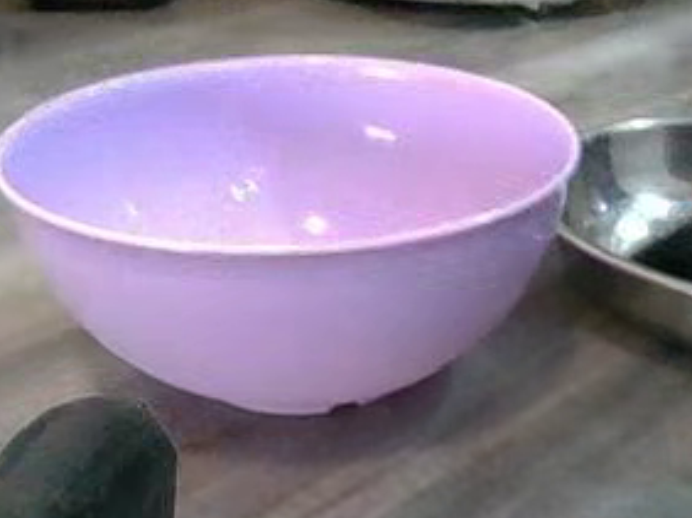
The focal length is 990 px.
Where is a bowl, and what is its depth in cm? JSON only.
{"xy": [285, 214], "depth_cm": 30.5}
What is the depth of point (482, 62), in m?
0.543
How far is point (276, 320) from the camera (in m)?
0.201
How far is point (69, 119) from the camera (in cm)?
26.3
